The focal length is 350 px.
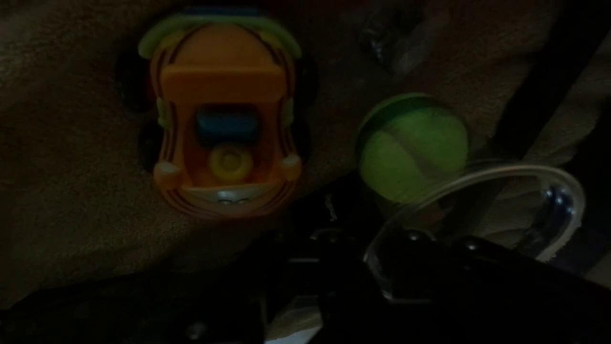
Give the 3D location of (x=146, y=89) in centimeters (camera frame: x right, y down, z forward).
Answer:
(-7.4, -3.9, 16.1)

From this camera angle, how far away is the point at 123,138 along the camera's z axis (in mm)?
199

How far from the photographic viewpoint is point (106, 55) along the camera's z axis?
16.3 cm

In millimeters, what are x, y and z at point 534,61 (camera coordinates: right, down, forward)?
(144, -72, 222)

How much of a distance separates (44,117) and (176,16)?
0.096 metres

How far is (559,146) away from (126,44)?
0.323 meters

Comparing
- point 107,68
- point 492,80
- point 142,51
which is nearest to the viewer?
point 142,51

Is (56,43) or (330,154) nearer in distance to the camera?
(56,43)

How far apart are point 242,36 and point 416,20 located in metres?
0.095

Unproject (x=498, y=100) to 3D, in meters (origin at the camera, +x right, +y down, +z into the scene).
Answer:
(0.129, -0.051, 0.238)

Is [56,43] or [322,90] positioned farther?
[322,90]

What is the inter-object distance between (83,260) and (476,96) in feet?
1.005

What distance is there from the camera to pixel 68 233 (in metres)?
0.243

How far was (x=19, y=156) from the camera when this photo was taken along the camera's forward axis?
19.3cm

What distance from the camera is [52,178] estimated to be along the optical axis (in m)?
0.208

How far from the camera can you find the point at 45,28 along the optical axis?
5.81 inches

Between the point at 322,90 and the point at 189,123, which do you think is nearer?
the point at 189,123

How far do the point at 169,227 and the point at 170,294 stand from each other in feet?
0.177

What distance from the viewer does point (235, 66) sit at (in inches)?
5.33

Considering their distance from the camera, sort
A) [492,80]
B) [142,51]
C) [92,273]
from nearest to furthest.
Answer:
[142,51], [492,80], [92,273]

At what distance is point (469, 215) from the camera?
1.024ft

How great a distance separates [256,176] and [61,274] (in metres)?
0.209

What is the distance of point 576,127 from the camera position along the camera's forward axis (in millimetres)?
279
